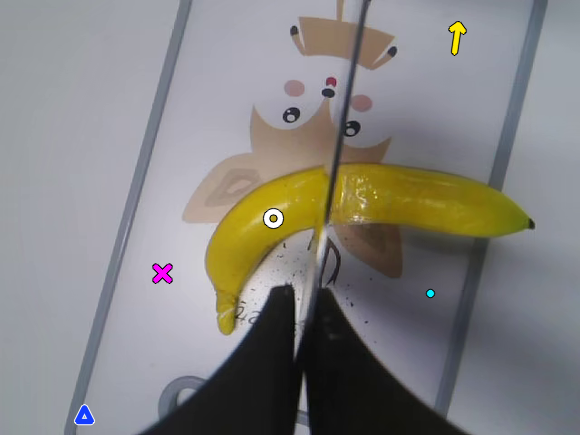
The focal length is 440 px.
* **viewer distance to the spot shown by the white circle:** 25 cm
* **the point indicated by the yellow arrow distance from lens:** 27 cm
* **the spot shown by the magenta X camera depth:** 29 cm
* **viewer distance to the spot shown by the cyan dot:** 27 cm
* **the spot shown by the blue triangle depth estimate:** 30 cm
